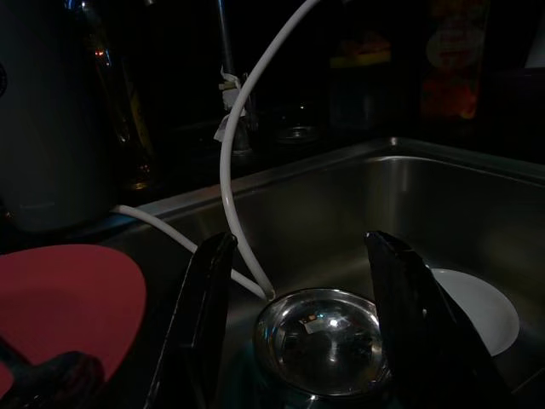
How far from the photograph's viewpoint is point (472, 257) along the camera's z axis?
1.533 ft

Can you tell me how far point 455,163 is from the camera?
0.477 m

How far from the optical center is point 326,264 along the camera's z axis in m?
0.516

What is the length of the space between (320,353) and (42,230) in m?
0.318

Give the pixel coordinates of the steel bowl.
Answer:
(323, 342)

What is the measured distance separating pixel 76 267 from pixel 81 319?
4.9cm

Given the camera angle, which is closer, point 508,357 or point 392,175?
point 508,357

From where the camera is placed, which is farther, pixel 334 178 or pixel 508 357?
pixel 334 178

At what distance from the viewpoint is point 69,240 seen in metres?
0.366

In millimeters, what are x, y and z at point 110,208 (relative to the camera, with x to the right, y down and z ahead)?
(-184, 7, 380)

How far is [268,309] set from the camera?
0.404 m

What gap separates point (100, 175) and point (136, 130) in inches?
2.90

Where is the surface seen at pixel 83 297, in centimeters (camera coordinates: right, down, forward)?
(-13.0, 6.5, 23.2)

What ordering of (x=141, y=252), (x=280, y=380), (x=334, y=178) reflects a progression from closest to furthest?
(x=280, y=380)
(x=141, y=252)
(x=334, y=178)

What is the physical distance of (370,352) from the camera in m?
0.376

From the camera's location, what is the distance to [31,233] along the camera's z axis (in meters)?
0.348

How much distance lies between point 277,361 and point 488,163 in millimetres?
358

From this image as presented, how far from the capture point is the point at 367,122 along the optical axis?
1.847ft
